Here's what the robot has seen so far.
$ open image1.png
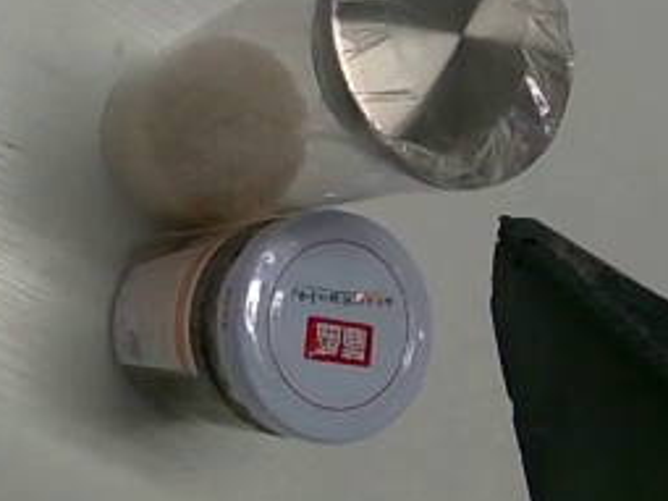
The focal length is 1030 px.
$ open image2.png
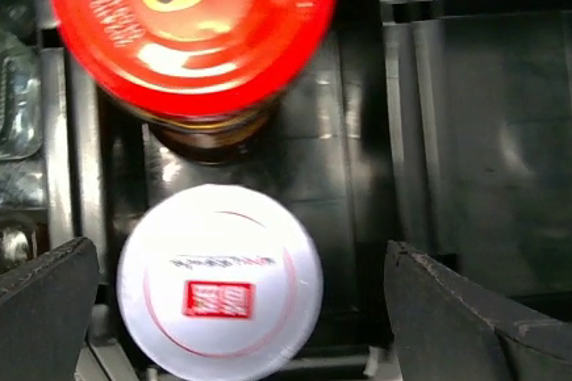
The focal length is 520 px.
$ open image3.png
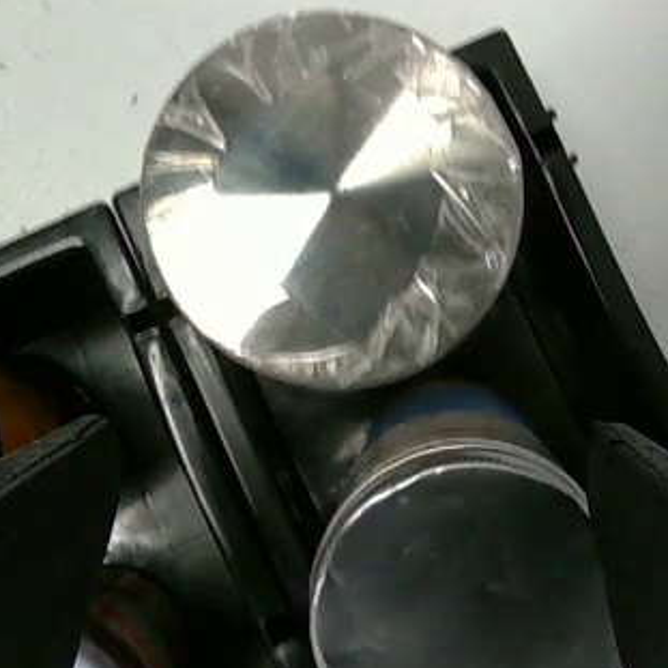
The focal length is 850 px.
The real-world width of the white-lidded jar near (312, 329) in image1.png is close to 5.4 centimetres.
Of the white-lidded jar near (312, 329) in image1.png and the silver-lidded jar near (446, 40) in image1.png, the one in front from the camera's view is the silver-lidded jar.
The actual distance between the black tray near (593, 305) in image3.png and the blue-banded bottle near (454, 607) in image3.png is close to 12.5 centimetres.
